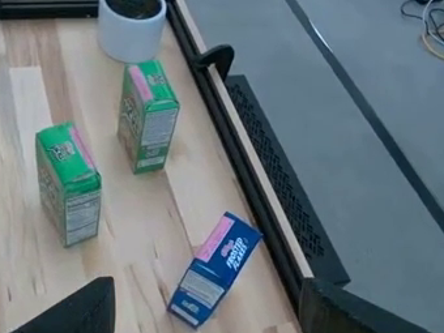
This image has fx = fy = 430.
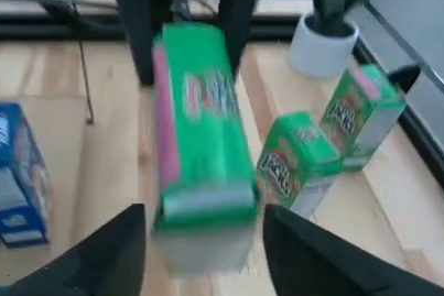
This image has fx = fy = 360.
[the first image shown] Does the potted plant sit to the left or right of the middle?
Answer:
left
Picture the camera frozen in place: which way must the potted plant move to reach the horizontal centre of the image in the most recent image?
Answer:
left
